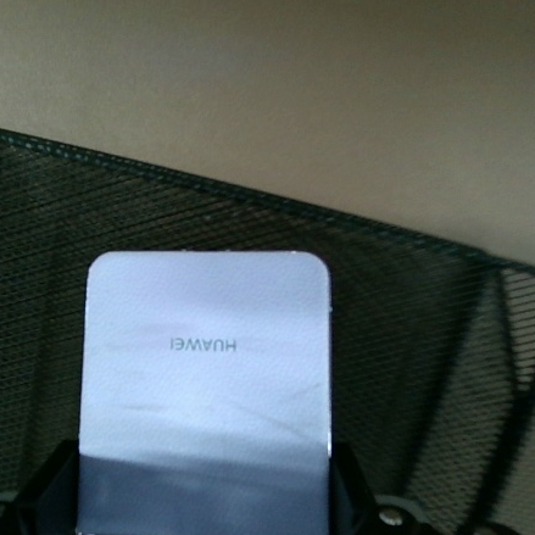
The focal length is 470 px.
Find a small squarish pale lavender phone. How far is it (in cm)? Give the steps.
Location: (207, 360)
Endpoints: (82, 392), (330, 399)
Apparent span = sqrt((330 - 82)**2 + (399 - 392)**2) = 248 px
True span ~ 7.7 cm
Distance = focal length * true span / apparent span = 470 * 7.7 / 248 = 14.6 cm
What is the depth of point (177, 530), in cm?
13.7
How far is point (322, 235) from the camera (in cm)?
22.1
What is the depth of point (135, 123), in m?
0.213
